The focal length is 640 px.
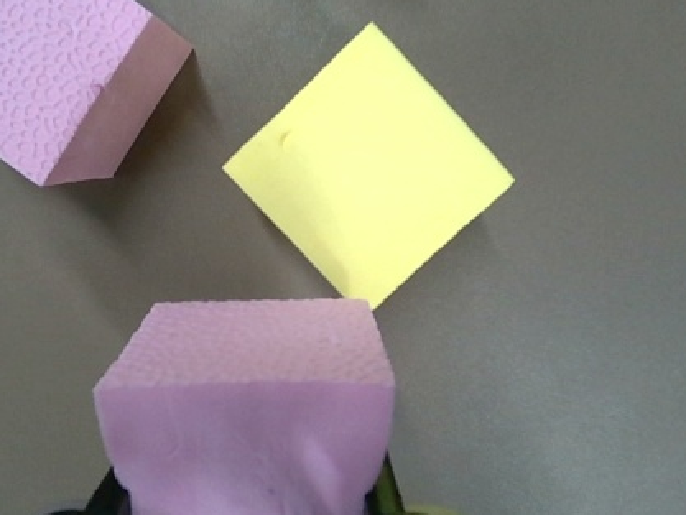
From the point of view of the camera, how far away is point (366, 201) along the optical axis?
7.37 inches

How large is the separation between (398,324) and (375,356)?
122 mm

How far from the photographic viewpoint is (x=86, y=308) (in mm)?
249

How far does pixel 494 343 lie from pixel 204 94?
0.489ft

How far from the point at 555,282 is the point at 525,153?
52mm

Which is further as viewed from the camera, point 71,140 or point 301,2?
point 301,2

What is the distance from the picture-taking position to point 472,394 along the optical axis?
10.28 inches

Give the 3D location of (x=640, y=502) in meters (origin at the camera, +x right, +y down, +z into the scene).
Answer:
(0.122, 0.101, 0.271)

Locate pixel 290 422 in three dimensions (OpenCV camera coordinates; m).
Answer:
(-0.010, 0.031, 0.121)

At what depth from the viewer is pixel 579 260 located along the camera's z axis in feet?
0.836

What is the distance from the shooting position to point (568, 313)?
258 millimetres

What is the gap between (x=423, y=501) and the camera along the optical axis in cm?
26.7

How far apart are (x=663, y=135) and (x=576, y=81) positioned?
0.129 feet

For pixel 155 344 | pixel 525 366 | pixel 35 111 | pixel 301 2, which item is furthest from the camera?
pixel 525 366

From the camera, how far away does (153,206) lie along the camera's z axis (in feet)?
0.802

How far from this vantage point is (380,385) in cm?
12.2

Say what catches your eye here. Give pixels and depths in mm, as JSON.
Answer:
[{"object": "loose pink block", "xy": [28, 37], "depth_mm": 175}]

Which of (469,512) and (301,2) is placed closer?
(301,2)
